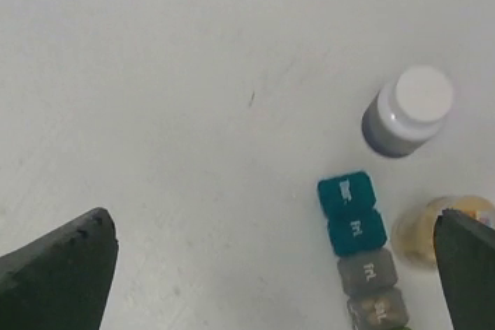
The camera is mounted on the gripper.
hmm, the bottle located at x=414, y=228... left of my hand or right?
Answer:
right
remaining TCP advance to the bottle located at x=414, y=228? [centimeters]
Answer:
11.7
